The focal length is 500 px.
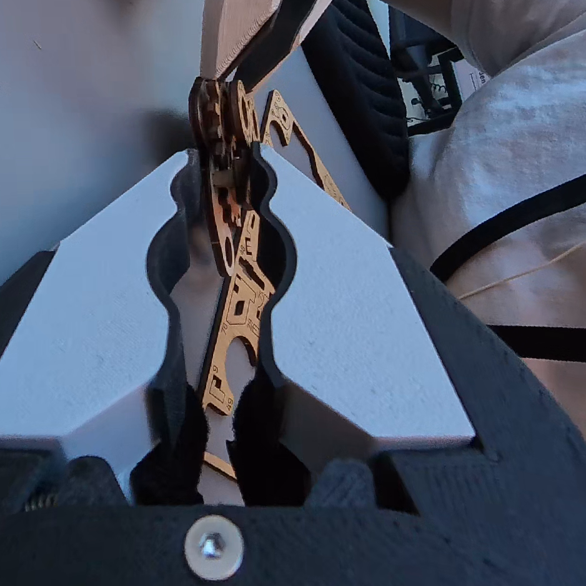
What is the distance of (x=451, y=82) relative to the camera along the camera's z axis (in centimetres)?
193.1

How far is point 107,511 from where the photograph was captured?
56mm

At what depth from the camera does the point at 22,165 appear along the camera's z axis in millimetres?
106

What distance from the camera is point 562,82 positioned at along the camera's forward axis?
1.066 ft

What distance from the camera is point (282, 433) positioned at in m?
0.080

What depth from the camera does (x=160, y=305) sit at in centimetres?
8.3

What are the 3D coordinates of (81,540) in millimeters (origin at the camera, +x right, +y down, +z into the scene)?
(-22, 24, 54)

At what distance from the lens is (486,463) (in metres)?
0.070

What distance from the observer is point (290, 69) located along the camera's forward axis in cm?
25.7

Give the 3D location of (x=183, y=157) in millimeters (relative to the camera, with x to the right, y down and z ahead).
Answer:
(-28, -34, 119)

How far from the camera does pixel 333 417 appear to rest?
2.83 inches
